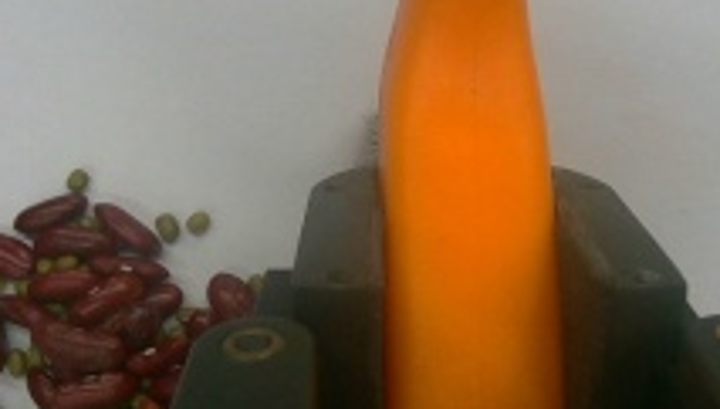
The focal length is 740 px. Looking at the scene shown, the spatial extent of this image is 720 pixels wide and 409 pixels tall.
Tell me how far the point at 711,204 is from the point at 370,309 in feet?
0.40

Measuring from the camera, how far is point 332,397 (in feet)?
0.25

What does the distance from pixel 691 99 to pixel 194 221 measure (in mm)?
118

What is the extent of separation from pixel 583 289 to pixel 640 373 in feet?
0.04

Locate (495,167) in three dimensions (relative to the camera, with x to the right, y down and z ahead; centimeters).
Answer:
(1.5, -0.4, 8.2)

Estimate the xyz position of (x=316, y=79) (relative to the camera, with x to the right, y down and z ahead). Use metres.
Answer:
(-0.010, -0.028, 0.170)

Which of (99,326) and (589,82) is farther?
(589,82)

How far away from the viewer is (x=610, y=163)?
0.17 meters

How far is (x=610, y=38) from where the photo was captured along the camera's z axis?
17.5cm

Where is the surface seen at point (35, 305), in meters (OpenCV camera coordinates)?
(-0.066, 0.021, 0.152)

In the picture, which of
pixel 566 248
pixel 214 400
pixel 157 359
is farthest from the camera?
pixel 157 359

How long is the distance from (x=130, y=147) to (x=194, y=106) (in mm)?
17

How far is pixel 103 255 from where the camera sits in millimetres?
156

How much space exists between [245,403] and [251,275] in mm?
95

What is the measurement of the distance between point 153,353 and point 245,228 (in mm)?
32

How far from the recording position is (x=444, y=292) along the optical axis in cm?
8.4

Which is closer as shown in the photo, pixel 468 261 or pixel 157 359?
pixel 468 261

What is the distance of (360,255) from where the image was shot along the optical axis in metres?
0.08

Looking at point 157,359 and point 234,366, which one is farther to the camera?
point 157,359

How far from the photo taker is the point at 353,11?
175 millimetres

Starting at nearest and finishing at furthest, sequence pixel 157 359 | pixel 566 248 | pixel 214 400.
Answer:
pixel 214 400, pixel 566 248, pixel 157 359

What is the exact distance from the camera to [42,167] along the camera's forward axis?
16.3 centimetres

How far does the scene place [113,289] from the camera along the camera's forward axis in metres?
0.15
